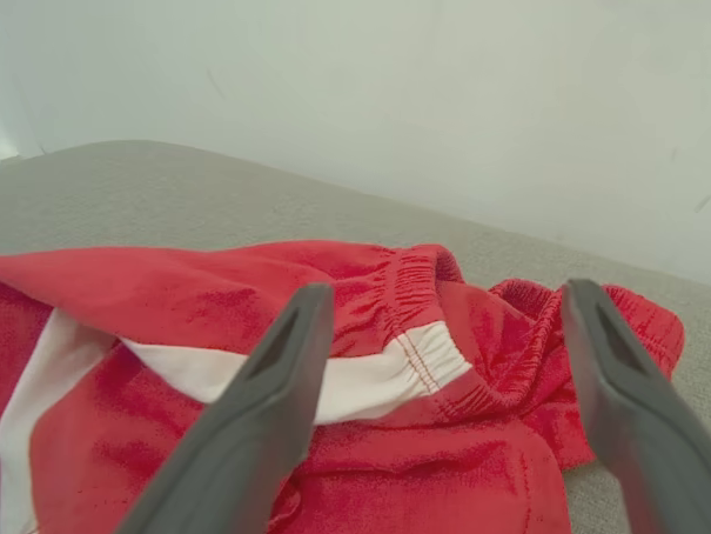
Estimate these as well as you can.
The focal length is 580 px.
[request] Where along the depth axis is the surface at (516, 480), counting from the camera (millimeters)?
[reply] 165 mm
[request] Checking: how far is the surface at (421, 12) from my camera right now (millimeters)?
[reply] 539 mm
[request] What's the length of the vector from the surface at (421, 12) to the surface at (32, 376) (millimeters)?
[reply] 462 mm
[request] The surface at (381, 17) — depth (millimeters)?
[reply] 568 mm
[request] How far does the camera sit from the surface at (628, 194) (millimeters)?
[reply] 476 mm
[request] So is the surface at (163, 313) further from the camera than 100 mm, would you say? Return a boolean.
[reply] true
